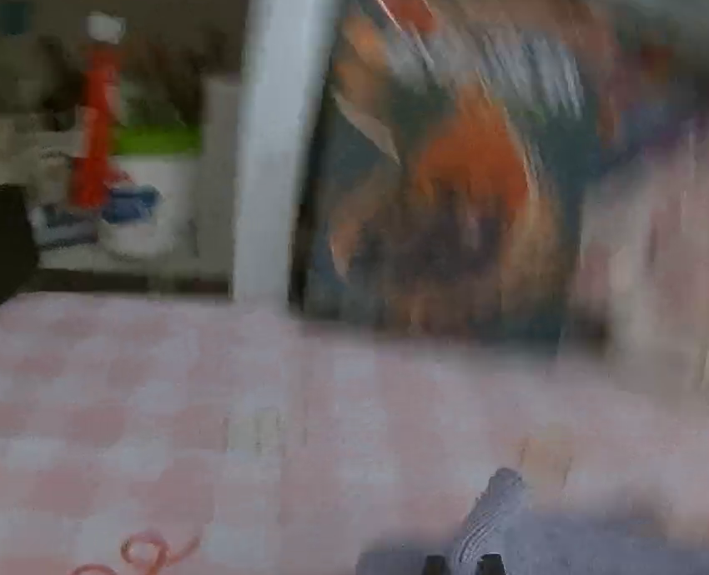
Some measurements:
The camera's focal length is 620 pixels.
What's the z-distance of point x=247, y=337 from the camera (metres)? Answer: 0.362 metres
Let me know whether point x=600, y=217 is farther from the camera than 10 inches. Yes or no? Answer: yes
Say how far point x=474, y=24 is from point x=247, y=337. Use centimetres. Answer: 23.6 centimetres
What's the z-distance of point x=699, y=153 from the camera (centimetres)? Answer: 38.7 centimetres
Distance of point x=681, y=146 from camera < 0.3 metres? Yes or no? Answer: no
